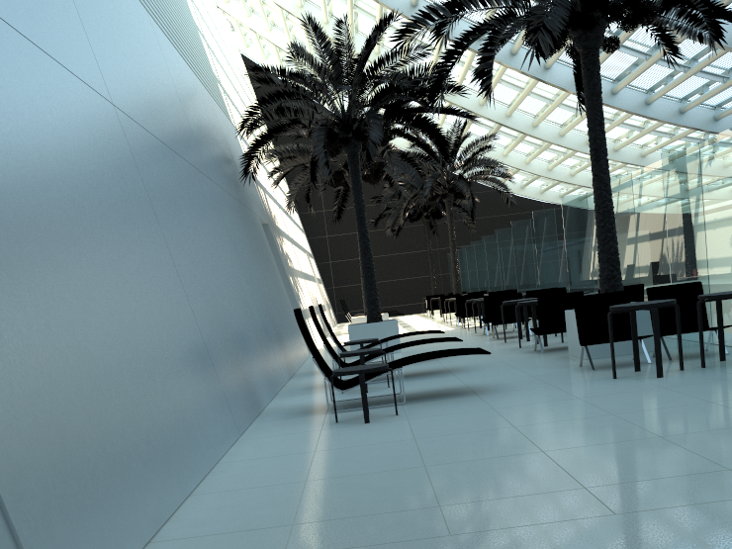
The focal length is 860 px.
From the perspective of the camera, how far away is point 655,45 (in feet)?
68.0

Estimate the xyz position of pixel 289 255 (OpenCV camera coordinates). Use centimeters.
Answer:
(-217, -49, 2496)

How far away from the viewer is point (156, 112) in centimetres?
1073

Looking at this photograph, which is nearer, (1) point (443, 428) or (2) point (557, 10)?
(1) point (443, 428)

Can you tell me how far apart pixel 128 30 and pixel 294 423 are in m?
5.33

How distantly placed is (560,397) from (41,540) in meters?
5.82

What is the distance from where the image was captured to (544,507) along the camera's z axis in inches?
171

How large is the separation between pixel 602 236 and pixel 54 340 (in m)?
8.94

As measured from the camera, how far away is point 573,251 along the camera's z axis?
17.1m

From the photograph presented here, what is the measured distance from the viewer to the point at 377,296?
17.7 m

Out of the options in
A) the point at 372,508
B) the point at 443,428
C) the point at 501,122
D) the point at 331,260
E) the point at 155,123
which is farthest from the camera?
the point at 331,260

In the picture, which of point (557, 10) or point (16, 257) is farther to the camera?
point (557, 10)

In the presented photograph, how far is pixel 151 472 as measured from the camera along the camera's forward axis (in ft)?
17.0

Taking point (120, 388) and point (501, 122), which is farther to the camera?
point (501, 122)

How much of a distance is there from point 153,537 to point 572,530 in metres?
2.35

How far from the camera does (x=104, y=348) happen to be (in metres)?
5.23

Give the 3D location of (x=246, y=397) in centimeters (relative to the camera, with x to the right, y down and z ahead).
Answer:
(-131, 135, 944)

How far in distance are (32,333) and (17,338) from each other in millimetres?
197

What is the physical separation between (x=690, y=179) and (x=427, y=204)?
27.7 m

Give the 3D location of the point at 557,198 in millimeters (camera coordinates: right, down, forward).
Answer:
(9150, -3562, 41960)

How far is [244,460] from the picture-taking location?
6906mm

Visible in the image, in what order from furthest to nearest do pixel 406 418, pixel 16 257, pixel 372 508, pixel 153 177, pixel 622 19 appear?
pixel 622 19 → pixel 153 177 → pixel 406 418 → pixel 372 508 → pixel 16 257

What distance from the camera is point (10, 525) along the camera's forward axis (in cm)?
327
